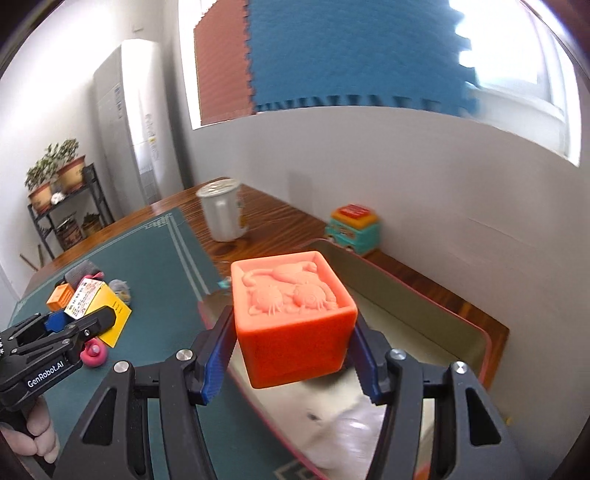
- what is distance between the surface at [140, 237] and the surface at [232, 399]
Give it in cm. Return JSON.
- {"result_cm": 49.4}
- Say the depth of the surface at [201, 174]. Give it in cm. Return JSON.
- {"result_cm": 118.2}
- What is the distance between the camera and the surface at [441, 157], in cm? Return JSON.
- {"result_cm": 20.2}
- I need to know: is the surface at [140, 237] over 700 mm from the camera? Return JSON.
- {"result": false}
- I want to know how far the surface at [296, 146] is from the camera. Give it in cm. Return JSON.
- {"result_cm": 42.4}
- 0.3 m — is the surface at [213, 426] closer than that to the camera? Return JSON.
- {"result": true}
